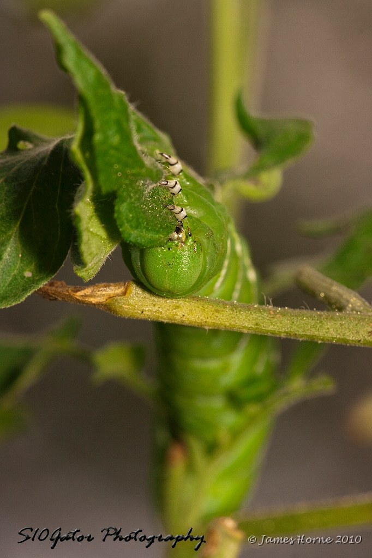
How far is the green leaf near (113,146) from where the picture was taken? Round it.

Close to 3 in.

